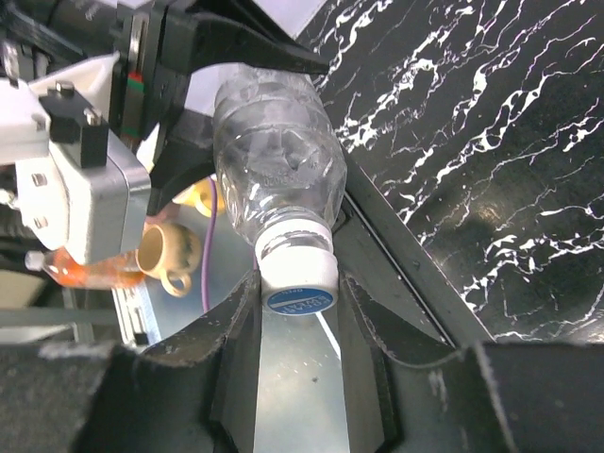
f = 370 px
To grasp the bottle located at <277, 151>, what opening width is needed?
5.6 cm
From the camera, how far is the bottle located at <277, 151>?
15.9 cm
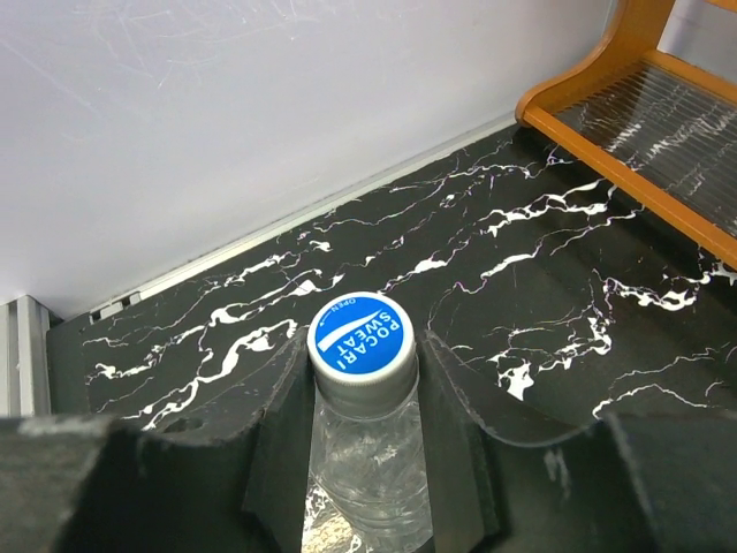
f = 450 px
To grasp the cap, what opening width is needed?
2.7 cm
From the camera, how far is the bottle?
15.0 cm
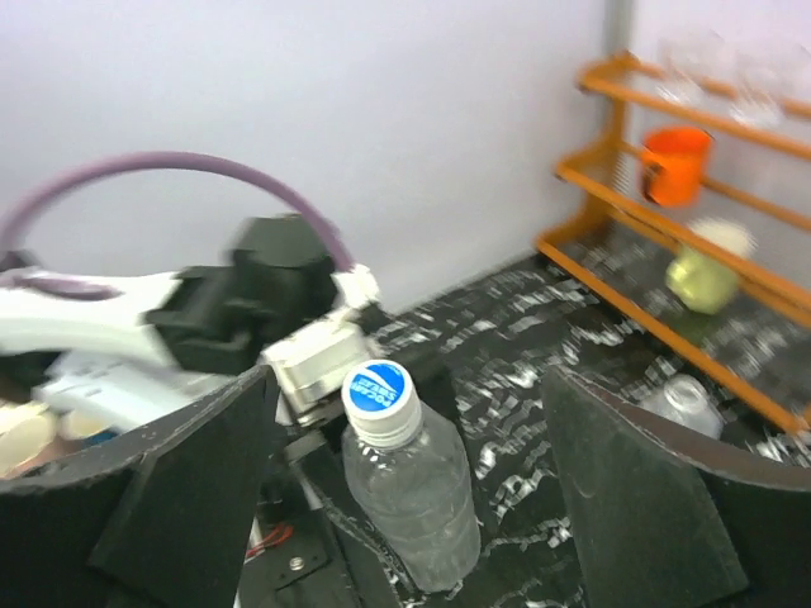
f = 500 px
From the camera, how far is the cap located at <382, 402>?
20.0 cm
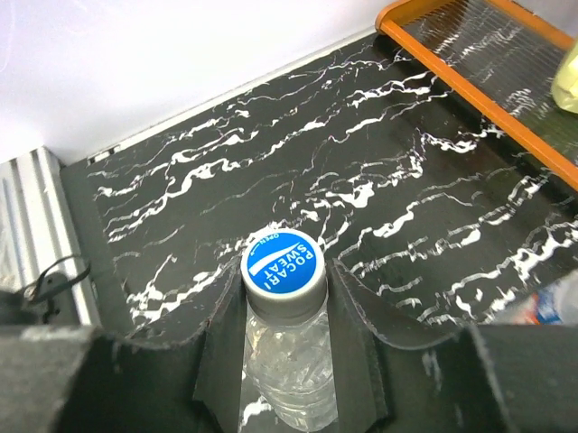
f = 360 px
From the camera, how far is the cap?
12.1 cm
